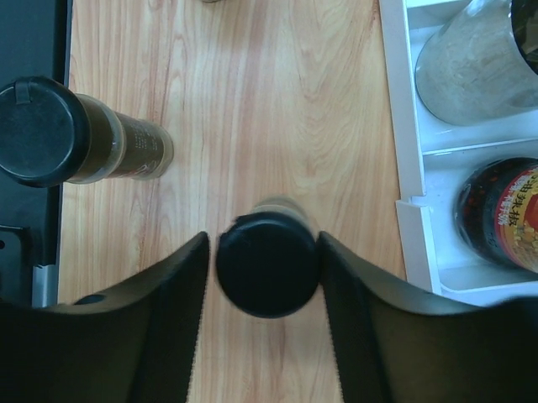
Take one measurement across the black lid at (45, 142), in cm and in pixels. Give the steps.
Physical size ≈ 4.0 cm
Opposite edges: (45, 78), (45, 186)
Size in the image = 186 - 78 = 108 px
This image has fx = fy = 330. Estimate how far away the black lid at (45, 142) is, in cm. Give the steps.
Distance = focal length * physical size / size in the image = 330 * 4.0 / 108 = 12.2 cm
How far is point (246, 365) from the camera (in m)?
0.233
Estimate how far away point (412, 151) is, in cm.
18.7
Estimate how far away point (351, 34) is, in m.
0.211
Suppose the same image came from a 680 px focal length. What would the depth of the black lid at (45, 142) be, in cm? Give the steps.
Distance = focal length * physical size / size in the image = 680 * 4.0 / 108 = 25.2 cm
